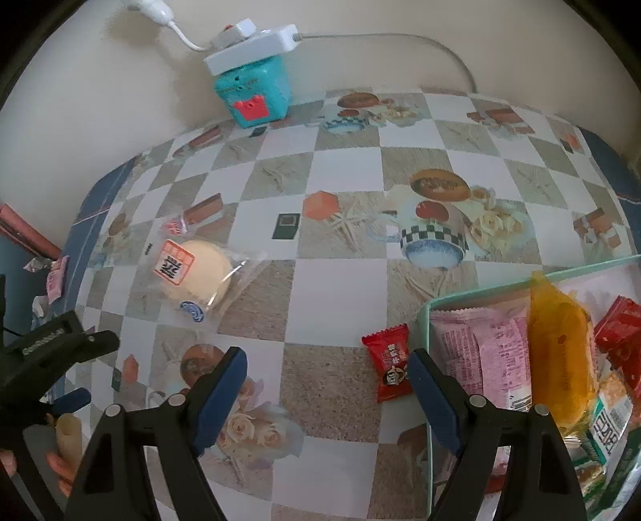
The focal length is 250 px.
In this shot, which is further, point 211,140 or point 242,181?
point 211,140

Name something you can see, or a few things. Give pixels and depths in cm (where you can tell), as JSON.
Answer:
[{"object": "orange packet", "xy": [561, 353]}, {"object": "small red candy", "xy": [386, 363], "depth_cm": 13.3}, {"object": "teal box", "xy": [257, 96], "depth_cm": 22.6}, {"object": "pink packet", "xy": [484, 349], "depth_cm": 9.8}, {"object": "green-rimmed tray", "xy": [480, 288]}, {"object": "clear wrapper", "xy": [196, 276]}]

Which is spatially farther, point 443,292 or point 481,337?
point 443,292

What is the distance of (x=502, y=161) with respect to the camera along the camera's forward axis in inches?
7.11

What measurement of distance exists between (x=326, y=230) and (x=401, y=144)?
126 mm

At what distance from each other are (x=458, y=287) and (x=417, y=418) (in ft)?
0.294

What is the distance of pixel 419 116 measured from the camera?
0.224 m

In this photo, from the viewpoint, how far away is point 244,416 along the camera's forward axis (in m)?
0.147

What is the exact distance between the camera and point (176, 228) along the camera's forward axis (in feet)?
0.540

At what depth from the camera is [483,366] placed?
0.312 feet

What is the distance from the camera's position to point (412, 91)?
0.800 ft

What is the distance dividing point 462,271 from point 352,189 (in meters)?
0.110

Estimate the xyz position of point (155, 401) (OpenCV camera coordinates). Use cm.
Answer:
(-15.1, 10.7, 16.2)

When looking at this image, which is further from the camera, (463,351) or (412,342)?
(412,342)

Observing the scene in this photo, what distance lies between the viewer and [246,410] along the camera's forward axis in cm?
14.8

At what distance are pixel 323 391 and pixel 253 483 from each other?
0.091m

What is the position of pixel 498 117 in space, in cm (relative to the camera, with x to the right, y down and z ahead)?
(22.5, -21.2, 20.3)

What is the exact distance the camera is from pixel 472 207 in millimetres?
169
